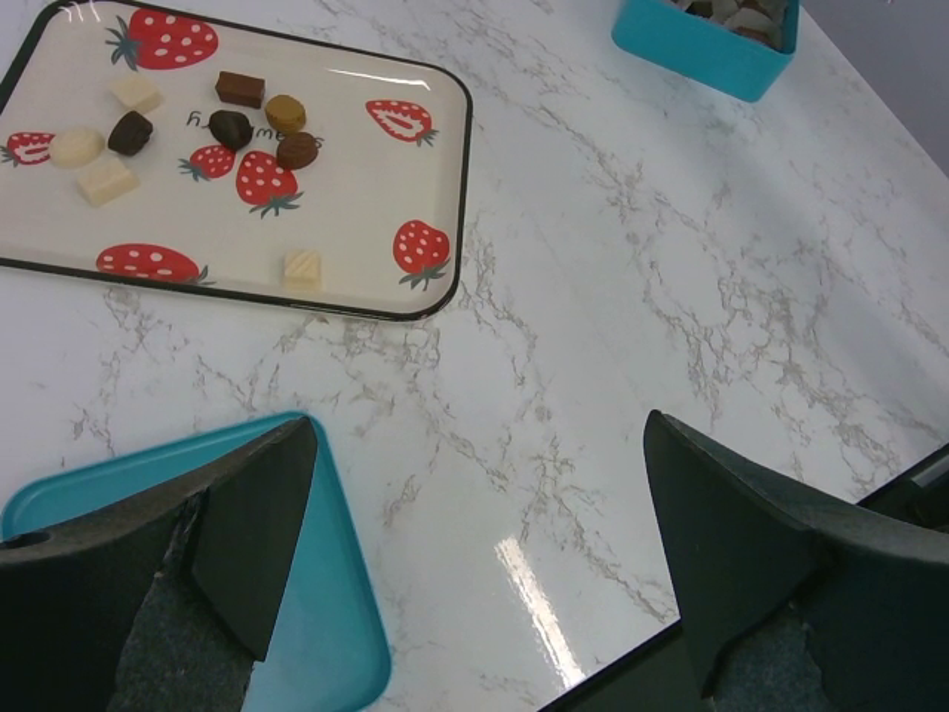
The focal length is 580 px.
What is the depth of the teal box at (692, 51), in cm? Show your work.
Actual size ≈ 17.5 cm
Opposite edges: (627, 51), (795, 51)
Size in the image = 795 - 627 = 168 px
Distance = focal length * actual size / size in the image = 580 * 17.5 / 168 = 60.4 cm
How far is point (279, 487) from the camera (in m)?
0.123
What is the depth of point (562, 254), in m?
0.496
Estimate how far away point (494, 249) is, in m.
0.483
